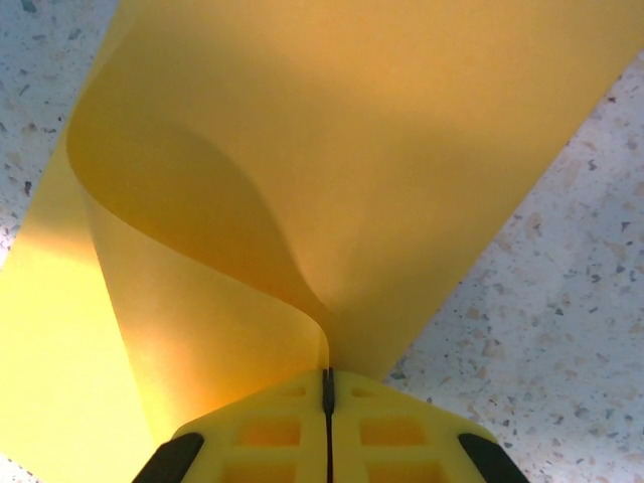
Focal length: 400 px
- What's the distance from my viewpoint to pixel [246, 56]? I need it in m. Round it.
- 0.09 m, roughly.
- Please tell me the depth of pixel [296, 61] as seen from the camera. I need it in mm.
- 85 mm from the camera.
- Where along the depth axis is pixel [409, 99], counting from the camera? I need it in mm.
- 83 mm, roughly.
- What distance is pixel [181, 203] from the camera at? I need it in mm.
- It's about 93 mm away.
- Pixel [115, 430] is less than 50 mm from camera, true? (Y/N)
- N
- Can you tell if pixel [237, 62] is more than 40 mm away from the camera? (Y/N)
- Y
